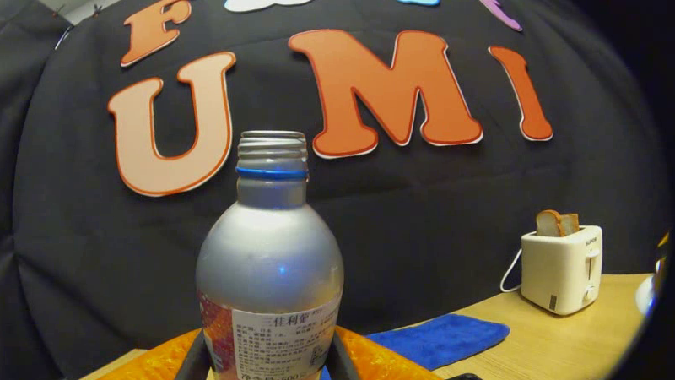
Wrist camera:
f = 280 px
[request] depth from camera for the point at <97, 181>
Measure in centimeters. Return JSON.
[reply] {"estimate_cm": 38}
[request] Which is at a greater distance from the camera, the point at <103, 193> or the point at <234, 257>? Return JSON.
[reply] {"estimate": "point at <103, 193>"}
[request] The point at <60, 349> is how far from the camera (centimeters)? Return JSON.
[reply] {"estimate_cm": 24}
[request] dist the point at <97, 181> to the point at <74, 83> (centimeters)? Return JSON.
[reply] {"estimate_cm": 38}
[request] Estimate the camera's range to the point at <206, 116>. Measure in centimeters. Return JSON.
[reply] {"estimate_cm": 43}
